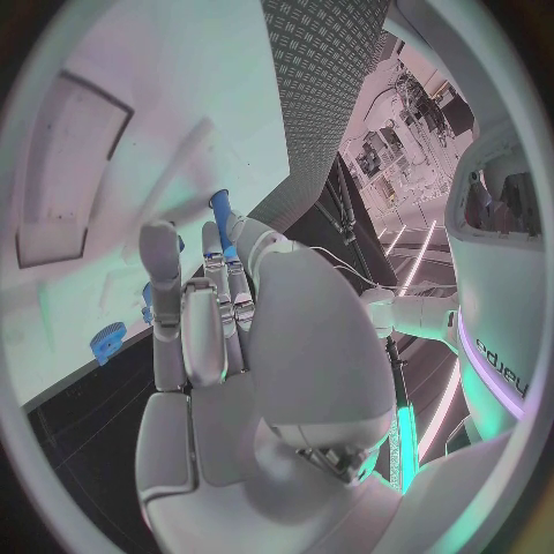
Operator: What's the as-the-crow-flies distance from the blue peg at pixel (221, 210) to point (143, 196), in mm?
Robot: 63 millimeters
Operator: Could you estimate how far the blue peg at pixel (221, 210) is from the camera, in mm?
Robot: 124 millimeters
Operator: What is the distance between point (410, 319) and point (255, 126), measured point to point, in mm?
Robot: 492 millimeters
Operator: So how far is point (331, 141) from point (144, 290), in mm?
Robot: 311 millimeters
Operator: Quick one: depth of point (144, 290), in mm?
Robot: 147 millimeters
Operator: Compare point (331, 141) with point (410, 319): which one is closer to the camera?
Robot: point (331, 141)
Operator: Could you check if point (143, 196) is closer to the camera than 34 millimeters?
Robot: no
